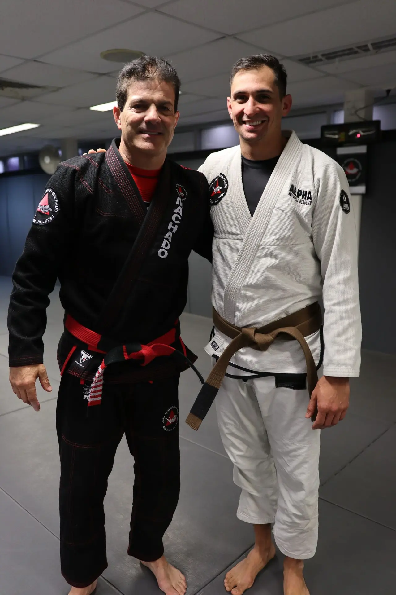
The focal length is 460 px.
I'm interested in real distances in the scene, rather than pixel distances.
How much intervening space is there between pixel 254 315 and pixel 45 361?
2971 millimetres

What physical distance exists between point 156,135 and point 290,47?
1.99 meters

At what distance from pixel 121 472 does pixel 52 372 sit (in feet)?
5.18

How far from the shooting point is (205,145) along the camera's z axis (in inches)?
216

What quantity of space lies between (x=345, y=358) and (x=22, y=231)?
823 centimetres

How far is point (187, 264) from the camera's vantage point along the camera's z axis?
1473 millimetres

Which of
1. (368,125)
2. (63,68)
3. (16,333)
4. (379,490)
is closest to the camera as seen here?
(16,333)

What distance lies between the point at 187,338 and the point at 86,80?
95.8 inches

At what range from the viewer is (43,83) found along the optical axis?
3.65 m

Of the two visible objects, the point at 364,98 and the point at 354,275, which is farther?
the point at 364,98

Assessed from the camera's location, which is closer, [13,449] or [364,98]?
[13,449]

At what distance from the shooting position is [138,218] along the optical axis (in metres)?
1.30

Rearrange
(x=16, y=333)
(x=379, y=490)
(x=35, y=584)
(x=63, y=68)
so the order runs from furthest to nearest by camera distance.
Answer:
(x=63, y=68)
(x=379, y=490)
(x=35, y=584)
(x=16, y=333)

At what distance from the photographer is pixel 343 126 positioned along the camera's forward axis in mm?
3945

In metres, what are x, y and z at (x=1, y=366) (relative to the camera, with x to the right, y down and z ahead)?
(-1.63, 0.57, 3.85)

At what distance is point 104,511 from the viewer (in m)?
1.94

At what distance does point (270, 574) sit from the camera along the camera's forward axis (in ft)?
5.37

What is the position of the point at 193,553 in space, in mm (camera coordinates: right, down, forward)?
(-17, 956, 1737)

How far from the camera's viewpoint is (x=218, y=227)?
1458 millimetres

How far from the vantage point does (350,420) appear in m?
2.81

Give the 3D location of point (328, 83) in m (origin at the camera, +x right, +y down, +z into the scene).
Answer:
(1.02, -1.67, 3.62)

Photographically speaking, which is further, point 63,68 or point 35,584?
point 63,68

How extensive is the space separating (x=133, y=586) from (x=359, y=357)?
109cm
